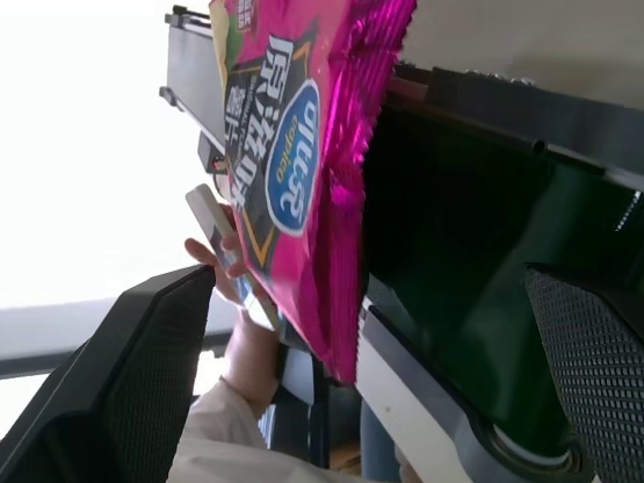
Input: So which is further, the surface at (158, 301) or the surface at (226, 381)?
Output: The surface at (226, 381).
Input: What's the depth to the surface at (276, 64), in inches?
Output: 5 inches.
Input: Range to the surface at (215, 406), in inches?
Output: 29 inches.
